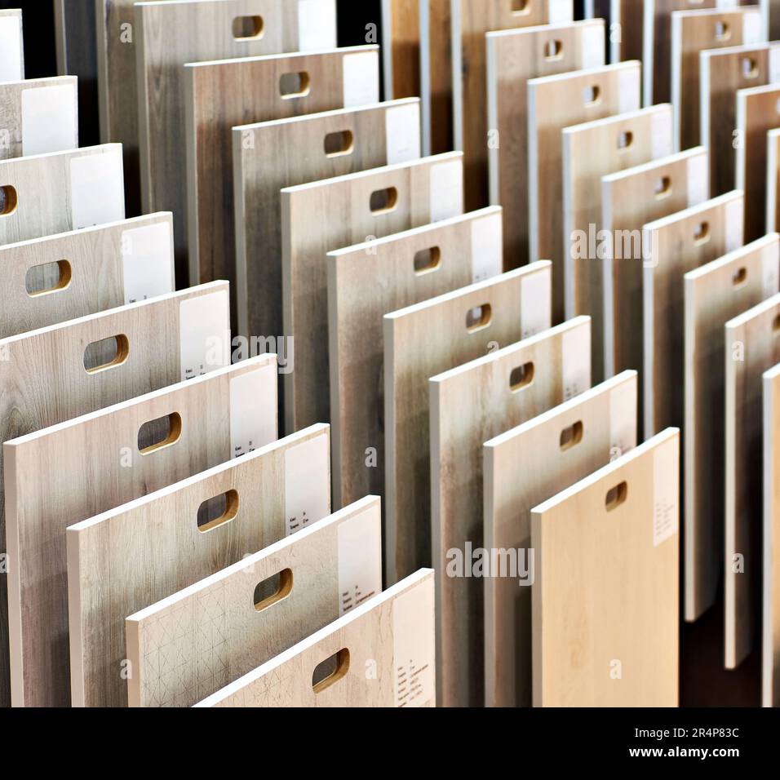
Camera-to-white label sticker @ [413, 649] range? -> 6.7 ft
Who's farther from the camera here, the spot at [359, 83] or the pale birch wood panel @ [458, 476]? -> The spot at [359, 83]
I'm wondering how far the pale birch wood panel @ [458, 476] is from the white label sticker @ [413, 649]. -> 1.2 ft
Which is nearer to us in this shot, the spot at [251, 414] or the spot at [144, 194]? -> The spot at [251, 414]
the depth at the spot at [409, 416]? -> 7.9 ft
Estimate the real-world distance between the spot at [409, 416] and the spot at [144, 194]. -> 1.5 ft
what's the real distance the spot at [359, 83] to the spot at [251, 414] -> 2.6 ft
